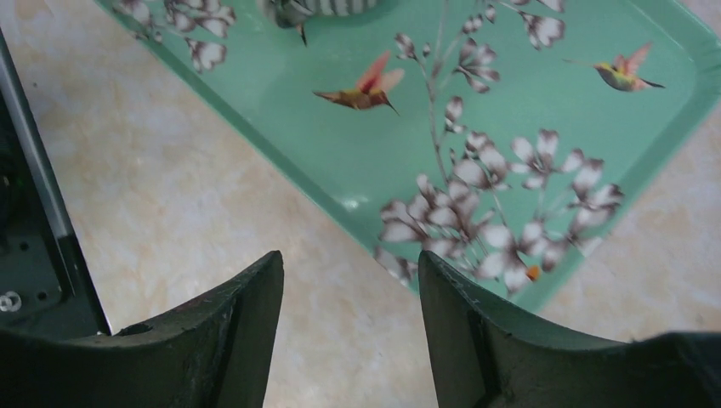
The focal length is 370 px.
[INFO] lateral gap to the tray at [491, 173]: right by 107 millimeters
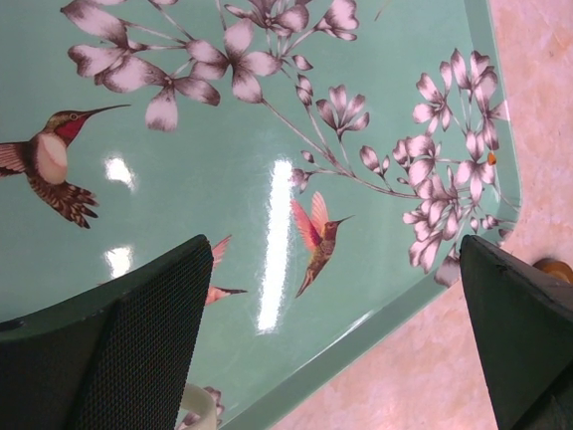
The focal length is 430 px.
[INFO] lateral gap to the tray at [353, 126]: right by 13 millimeters
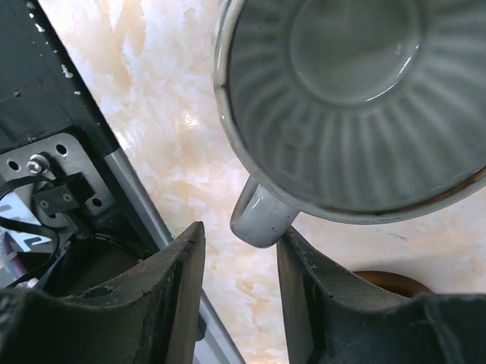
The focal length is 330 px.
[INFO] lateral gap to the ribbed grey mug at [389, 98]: right by 67 millimeters
